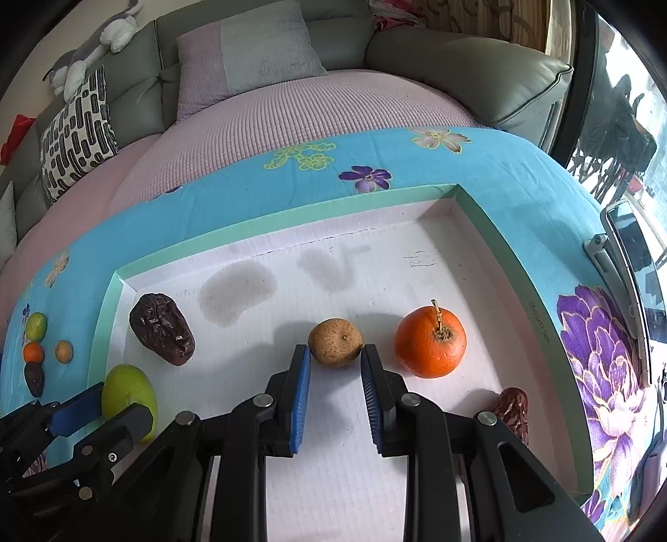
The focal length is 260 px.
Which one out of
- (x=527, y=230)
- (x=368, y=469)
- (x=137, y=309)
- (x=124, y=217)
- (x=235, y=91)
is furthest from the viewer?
(x=235, y=91)

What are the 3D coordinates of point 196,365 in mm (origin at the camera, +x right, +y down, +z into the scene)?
(-87, 50, 142)

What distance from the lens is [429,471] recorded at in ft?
0.16

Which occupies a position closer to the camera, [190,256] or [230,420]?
[230,420]

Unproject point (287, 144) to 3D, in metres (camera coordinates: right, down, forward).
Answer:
(-0.062, -0.196, 0.310)

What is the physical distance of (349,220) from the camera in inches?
6.99

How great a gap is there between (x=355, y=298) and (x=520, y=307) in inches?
4.16

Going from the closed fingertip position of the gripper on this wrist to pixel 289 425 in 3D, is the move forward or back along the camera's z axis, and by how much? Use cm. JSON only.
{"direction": "back", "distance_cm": 5.8}

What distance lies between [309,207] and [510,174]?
231 mm

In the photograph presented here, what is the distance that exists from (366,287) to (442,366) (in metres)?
0.07

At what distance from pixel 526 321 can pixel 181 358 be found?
8.38 inches

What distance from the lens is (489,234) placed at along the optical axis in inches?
5.74

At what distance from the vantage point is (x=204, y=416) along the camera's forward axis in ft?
0.41

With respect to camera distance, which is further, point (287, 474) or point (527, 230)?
point (527, 230)

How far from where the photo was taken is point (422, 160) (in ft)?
0.77

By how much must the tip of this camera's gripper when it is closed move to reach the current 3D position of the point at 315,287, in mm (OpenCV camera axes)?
(-12, -36, 35)

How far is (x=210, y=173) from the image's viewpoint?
0.27 m

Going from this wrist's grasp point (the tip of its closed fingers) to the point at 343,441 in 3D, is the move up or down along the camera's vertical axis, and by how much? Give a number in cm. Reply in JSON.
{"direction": "down", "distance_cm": 4.2}

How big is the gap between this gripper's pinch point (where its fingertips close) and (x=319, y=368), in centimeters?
1.3

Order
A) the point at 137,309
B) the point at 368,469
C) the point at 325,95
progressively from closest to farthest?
the point at 368,469 → the point at 137,309 → the point at 325,95

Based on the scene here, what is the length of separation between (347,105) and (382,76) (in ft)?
0.80

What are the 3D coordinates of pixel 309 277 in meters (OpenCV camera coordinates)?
(-0.015, -0.006, 0.168)

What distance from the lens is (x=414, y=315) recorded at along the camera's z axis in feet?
0.39

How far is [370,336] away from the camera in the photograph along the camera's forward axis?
142 millimetres

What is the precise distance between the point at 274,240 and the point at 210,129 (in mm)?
361

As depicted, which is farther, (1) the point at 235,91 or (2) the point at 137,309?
(1) the point at 235,91

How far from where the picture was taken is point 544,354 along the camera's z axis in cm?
10.6
